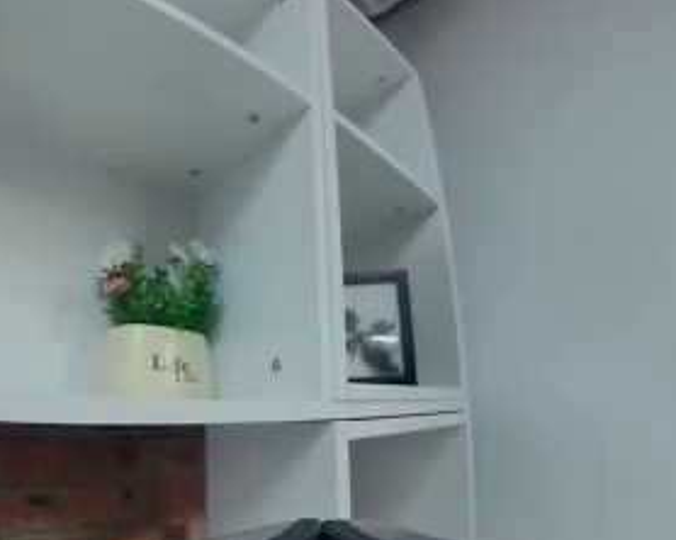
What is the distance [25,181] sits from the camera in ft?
1.122

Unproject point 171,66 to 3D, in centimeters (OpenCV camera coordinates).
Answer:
(-15.4, -20.0, 32.1)

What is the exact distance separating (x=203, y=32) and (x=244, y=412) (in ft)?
1.048

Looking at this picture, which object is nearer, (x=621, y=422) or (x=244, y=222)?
(x=244, y=222)

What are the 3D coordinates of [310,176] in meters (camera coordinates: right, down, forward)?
(-0.027, -0.093, 0.363)

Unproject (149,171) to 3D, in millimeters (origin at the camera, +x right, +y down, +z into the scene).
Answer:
(-249, -139, 460)

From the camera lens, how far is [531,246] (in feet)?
2.664

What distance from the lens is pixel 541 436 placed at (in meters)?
0.674

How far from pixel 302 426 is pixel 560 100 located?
3.228 feet

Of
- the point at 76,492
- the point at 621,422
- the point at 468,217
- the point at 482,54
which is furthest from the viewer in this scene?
the point at 482,54

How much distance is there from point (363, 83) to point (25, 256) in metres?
0.660

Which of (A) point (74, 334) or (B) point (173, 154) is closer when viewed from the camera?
(A) point (74, 334)

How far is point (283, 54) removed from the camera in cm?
47.3

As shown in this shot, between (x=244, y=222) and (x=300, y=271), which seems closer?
(x=300, y=271)

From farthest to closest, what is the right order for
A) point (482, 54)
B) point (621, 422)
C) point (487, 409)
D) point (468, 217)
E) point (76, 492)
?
point (482, 54), point (468, 217), point (487, 409), point (621, 422), point (76, 492)

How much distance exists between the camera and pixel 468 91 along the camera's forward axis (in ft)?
3.402

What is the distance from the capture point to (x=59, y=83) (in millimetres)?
304

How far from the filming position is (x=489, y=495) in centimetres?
69.5

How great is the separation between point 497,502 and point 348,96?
931 millimetres

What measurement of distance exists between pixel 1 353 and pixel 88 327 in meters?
0.100

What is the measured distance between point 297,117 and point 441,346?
0.365 m

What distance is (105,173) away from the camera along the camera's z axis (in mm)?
424

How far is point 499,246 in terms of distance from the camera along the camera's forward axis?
863mm
